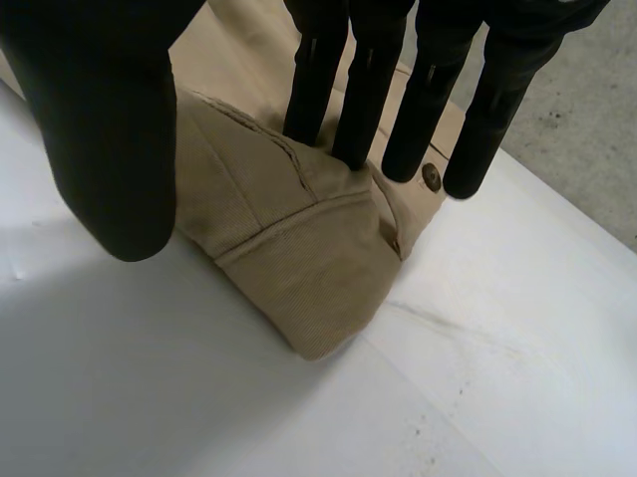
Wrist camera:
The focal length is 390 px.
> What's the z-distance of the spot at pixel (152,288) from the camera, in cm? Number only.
11.6
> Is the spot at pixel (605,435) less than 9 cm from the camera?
no
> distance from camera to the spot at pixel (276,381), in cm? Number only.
11.4
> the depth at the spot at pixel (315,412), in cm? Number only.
11.3
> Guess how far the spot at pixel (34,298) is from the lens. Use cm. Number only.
9.9
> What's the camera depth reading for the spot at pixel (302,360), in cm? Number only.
12.4
